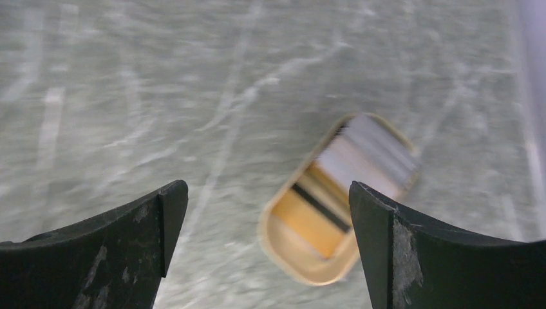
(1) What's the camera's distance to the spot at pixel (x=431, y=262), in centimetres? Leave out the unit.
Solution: 7.0
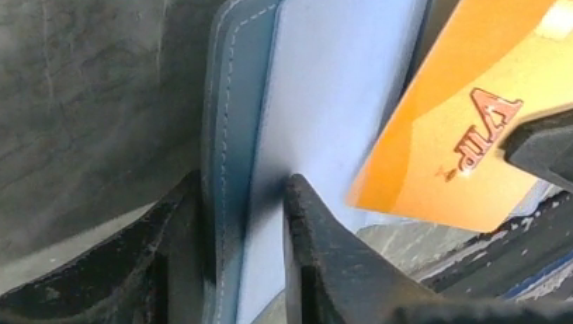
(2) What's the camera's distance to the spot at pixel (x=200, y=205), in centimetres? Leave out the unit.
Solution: 13.4
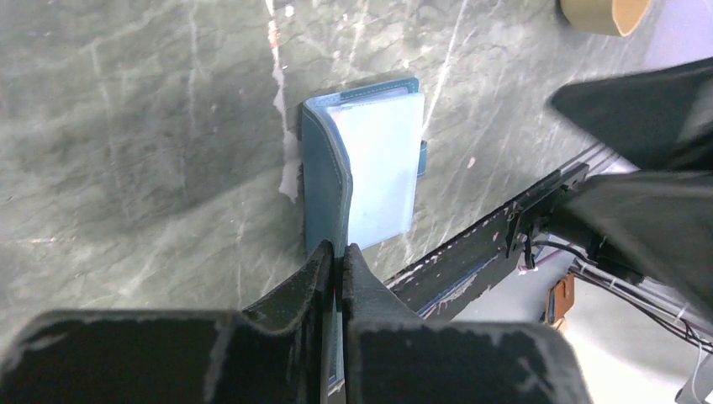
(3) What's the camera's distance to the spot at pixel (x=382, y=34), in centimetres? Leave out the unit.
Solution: 19.1
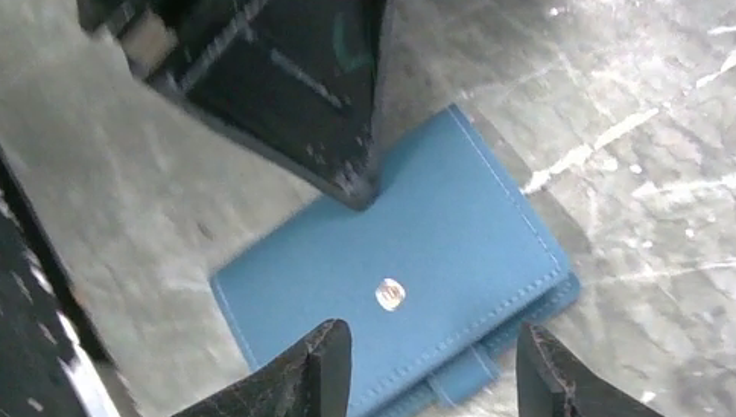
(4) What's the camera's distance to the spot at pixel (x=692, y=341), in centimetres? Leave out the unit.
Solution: 21.2
